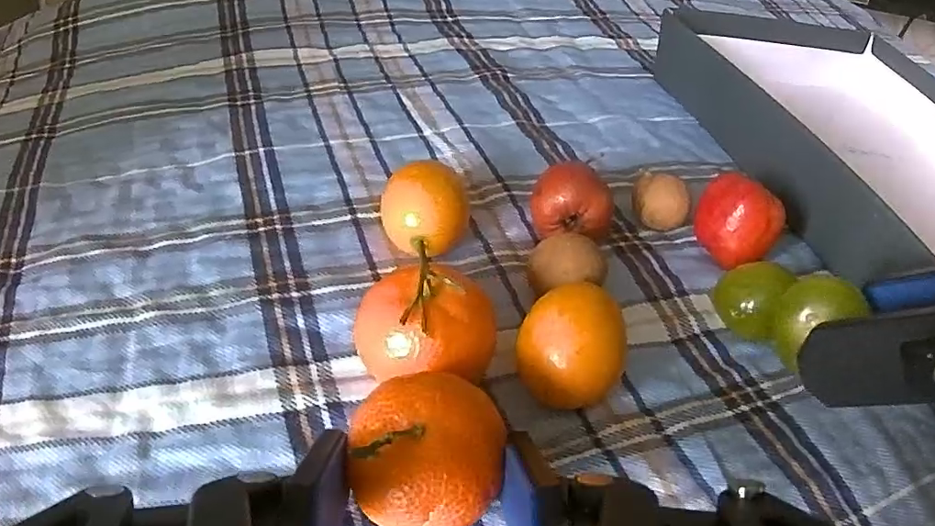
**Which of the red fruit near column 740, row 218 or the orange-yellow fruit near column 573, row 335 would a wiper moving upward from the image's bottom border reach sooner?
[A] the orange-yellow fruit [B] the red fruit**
A

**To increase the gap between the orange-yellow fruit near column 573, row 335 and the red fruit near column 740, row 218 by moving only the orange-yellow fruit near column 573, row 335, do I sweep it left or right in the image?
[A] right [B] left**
B

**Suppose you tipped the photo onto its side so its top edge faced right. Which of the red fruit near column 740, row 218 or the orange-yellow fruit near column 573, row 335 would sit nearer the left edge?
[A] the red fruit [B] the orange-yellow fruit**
B

